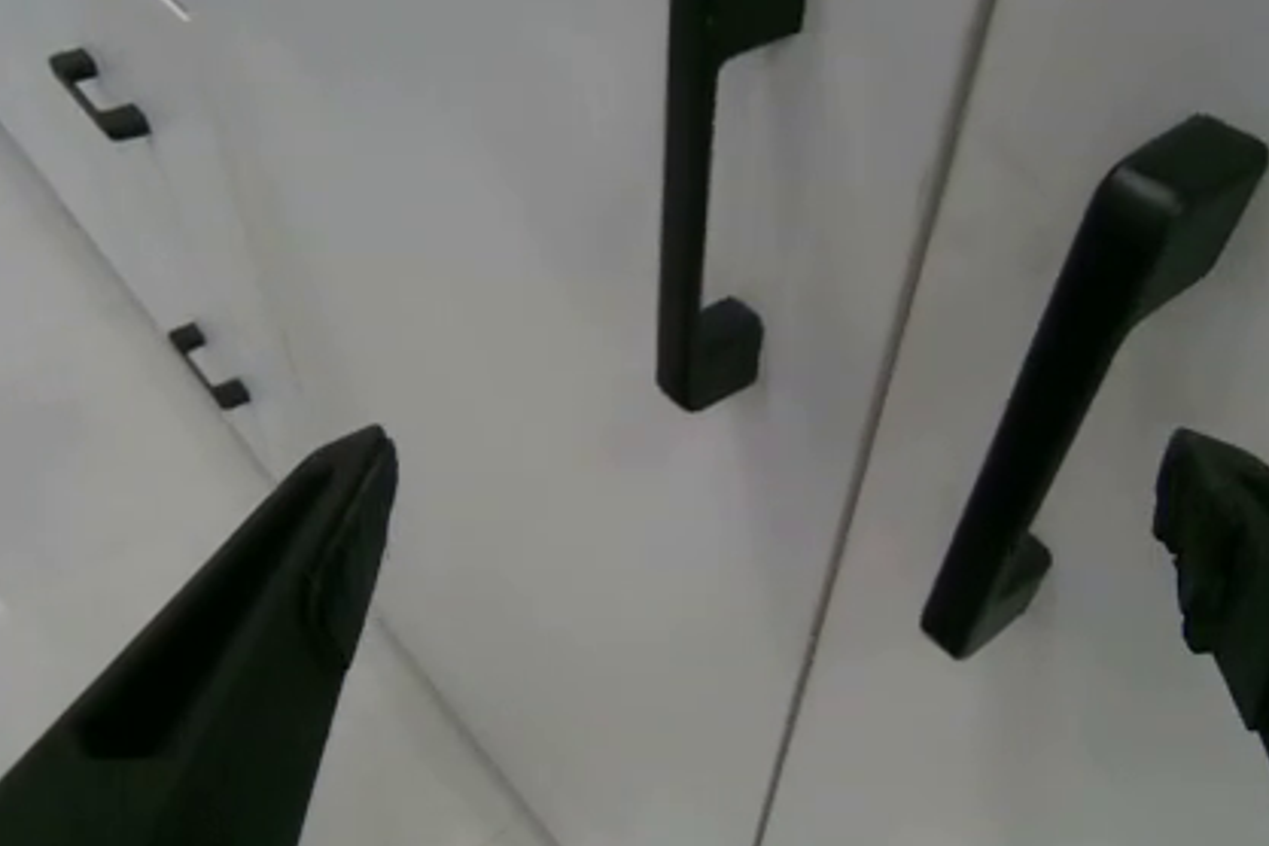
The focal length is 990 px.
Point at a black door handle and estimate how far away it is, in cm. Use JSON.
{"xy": [1176, 193], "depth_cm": 10.7}
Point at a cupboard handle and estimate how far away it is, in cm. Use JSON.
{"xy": [120, 120], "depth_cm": 58.2}
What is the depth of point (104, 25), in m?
0.561
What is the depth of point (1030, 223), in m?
0.142
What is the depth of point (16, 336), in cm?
103.8
